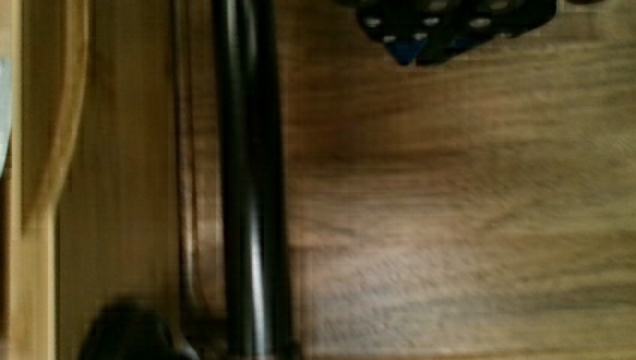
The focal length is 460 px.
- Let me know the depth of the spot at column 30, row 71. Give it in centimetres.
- 13.0 cm.
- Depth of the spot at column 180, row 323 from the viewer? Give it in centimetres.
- 20.6 cm.
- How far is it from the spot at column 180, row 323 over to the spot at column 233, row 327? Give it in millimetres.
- 71 mm.
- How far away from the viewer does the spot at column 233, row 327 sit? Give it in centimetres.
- 14.7 cm.
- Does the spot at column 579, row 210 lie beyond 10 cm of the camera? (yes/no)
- Yes.
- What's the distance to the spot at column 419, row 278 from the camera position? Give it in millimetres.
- 209 mm.
